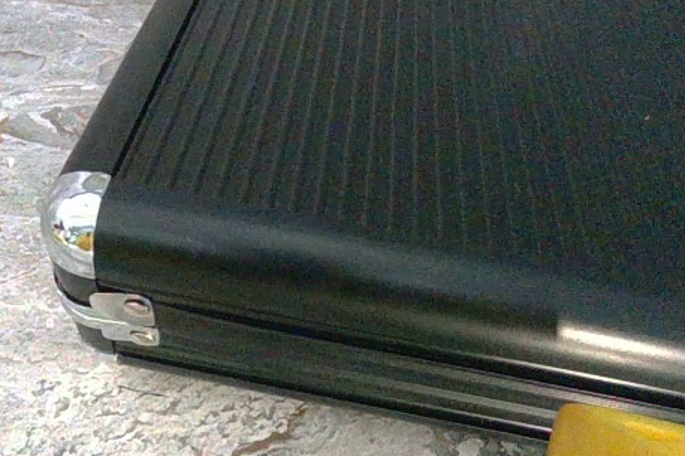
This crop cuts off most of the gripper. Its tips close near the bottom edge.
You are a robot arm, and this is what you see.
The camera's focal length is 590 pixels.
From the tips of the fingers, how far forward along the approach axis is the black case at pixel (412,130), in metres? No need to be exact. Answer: 0.06 m
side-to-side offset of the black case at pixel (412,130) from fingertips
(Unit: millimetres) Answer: right 35 mm
